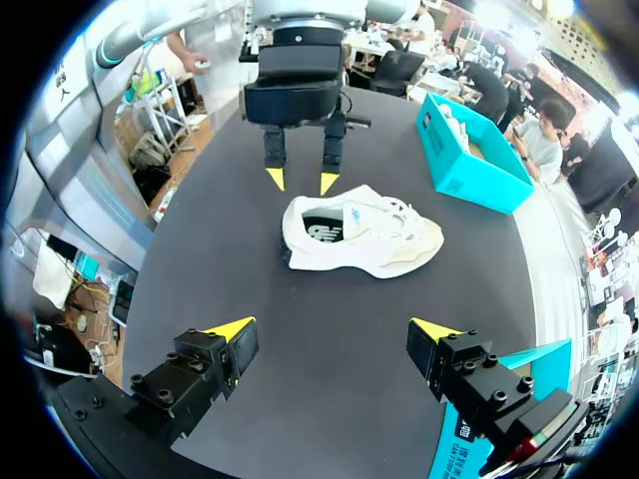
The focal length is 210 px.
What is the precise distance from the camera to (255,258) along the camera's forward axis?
1.161 ft

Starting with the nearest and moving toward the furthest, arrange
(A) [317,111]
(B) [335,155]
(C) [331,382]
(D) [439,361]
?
(D) [439,361], (A) [317,111], (B) [335,155], (C) [331,382]

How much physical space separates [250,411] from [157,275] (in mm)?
309

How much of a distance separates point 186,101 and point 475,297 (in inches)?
125.95

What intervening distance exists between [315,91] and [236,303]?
323 mm

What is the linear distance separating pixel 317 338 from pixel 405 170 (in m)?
0.448

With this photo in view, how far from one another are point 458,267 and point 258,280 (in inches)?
15.65

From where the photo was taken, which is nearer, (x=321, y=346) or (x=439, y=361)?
(x=439, y=361)

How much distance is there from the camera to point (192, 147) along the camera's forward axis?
59.72 inches

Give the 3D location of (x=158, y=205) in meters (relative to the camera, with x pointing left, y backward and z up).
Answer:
(1.396, -1.220, 0.322)

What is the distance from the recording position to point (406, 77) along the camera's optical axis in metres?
1.285

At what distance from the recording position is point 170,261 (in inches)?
12.88

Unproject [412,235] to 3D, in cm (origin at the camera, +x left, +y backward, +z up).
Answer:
(-12.7, -32.1, 1.7)

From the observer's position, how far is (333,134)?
0.199m

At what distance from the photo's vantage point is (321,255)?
304 mm

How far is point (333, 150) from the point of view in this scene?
0.717 feet

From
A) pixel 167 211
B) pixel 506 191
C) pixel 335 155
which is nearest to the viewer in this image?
pixel 335 155

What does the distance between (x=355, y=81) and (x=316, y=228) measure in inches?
66.98

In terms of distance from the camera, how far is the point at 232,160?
1.507 feet

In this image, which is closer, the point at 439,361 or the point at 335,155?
the point at 439,361

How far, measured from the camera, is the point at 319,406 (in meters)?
0.255

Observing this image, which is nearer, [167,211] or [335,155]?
[335,155]

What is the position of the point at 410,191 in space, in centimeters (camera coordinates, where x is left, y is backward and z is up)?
(-18.5, -46.7, 13.0)
